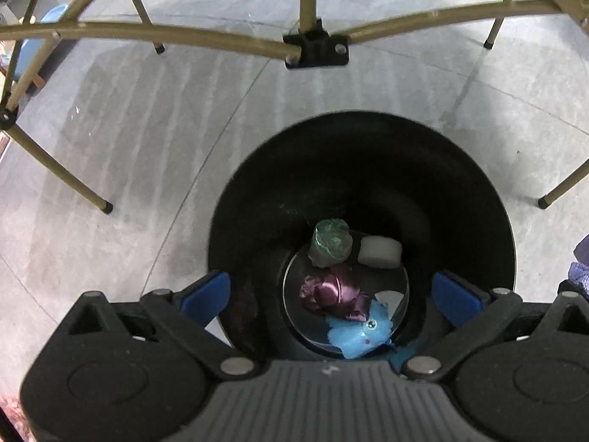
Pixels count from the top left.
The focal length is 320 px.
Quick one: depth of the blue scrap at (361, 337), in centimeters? I'd say 38.1 cm.
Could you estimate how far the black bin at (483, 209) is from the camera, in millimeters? The depth is 233 mm.
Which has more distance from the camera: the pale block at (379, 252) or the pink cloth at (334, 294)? The pale block is further.
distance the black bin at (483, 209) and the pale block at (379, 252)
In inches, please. About 8.2 in apart.
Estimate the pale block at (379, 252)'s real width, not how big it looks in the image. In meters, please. 0.058 m, roughly.
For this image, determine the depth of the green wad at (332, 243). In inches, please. Around 16.6 in.
